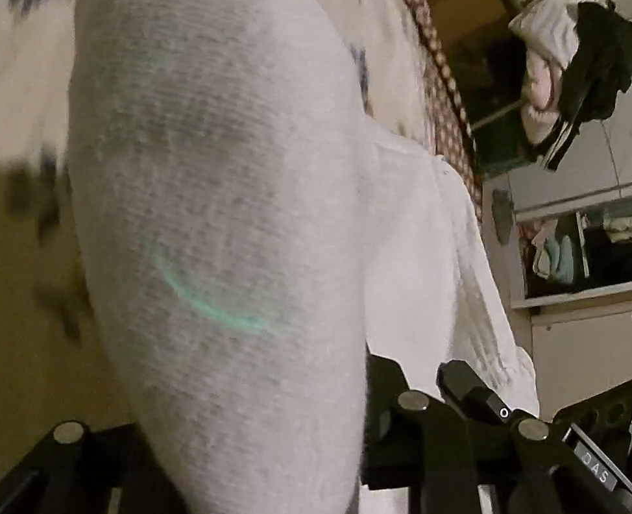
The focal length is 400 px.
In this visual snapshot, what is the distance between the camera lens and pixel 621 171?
1.892 meters

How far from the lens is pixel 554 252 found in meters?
2.293

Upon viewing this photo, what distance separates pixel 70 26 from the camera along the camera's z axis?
0.203 m

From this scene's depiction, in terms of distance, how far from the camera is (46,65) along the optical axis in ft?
0.629

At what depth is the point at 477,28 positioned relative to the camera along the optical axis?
156.7 cm

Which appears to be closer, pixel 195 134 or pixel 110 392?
pixel 195 134

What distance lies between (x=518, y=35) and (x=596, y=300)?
81.26 inches

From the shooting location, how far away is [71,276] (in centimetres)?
19.9

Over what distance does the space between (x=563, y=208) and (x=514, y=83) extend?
102.9 centimetres

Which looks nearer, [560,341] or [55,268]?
[55,268]

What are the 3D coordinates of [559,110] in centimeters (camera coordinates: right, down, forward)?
(105.0, -59.3, 138.2)

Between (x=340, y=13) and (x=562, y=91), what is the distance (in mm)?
1414

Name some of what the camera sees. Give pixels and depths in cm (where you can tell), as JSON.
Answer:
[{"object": "power strip", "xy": [612, 437]}, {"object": "white pants", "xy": [216, 183], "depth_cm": 5.2}]

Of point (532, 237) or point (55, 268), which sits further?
point (532, 237)

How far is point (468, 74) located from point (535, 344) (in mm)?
2097

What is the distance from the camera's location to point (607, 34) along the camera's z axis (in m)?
1.157

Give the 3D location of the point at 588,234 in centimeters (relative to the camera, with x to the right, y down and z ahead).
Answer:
(173.9, -10.0, 210.9)

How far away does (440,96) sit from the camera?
2.007 ft
